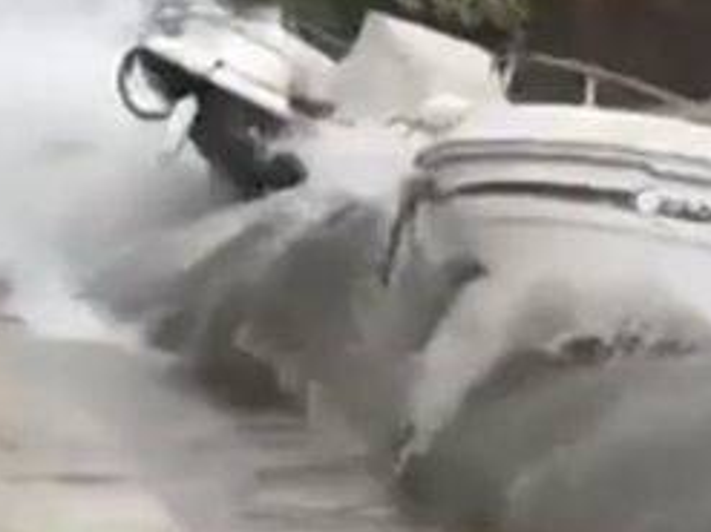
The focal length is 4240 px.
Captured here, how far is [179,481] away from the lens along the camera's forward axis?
569 inches

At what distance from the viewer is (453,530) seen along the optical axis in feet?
44.2

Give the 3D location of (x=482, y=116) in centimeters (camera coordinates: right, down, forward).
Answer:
(49, -58, 1640)

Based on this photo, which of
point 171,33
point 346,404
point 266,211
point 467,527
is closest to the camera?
point 467,527

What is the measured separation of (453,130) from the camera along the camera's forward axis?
16751mm

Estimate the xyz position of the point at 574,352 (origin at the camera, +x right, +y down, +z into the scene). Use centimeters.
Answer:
(79, 31, 1525)

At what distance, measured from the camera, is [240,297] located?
19971 mm

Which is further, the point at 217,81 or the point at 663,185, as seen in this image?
the point at 217,81

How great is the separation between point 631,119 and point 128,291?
6.70m

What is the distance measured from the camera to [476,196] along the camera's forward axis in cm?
1582

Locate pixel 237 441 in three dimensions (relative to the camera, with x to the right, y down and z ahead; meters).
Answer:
(-0.44, 0.65, 15.81)

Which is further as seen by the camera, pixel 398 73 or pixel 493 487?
pixel 398 73

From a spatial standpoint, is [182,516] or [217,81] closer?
[182,516]

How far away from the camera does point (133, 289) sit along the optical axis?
2212 centimetres

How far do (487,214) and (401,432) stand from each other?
951 mm

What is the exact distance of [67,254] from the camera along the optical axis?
25798 millimetres

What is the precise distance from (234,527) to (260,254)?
312 inches

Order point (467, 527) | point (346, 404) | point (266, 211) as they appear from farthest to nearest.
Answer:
1. point (266, 211)
2. point (346, 404)
3. point (467, 527)

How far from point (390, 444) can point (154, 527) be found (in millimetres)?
2230

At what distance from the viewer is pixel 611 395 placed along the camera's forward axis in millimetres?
14275

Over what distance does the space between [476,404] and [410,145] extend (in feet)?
27.4

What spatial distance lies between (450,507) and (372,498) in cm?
59

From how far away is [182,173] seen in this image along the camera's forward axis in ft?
92.3
